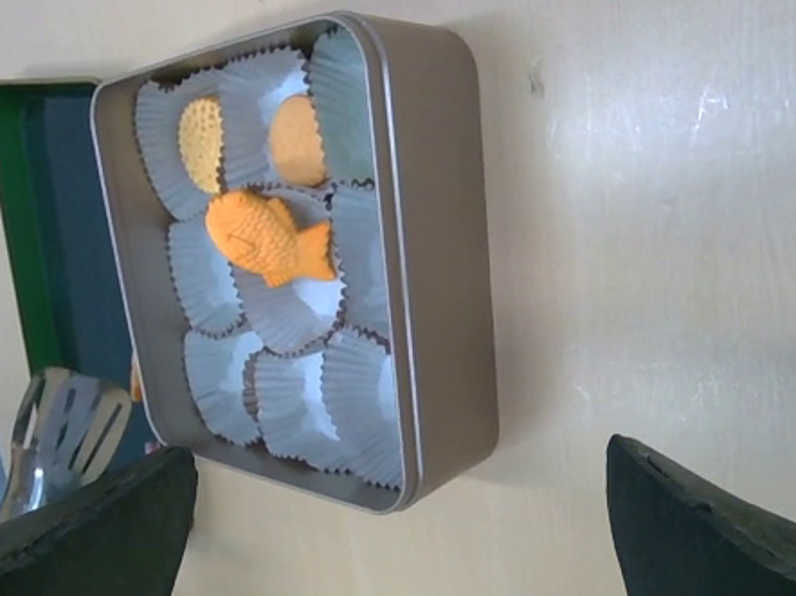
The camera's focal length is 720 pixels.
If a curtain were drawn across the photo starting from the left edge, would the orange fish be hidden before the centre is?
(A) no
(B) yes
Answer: B
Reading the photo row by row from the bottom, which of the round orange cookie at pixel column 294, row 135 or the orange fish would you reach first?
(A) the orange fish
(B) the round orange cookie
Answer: A
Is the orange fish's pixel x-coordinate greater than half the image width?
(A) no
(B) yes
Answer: A
